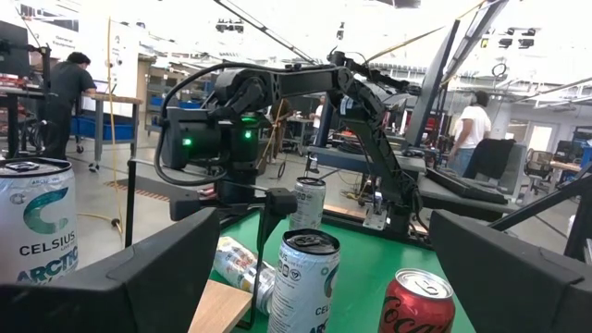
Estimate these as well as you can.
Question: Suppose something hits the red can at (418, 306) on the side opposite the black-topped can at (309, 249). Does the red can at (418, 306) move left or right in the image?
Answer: left

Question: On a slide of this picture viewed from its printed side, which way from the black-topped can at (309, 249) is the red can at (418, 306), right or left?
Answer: right

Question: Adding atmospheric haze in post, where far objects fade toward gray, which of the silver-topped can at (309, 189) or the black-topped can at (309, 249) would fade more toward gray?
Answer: the silver-topped can

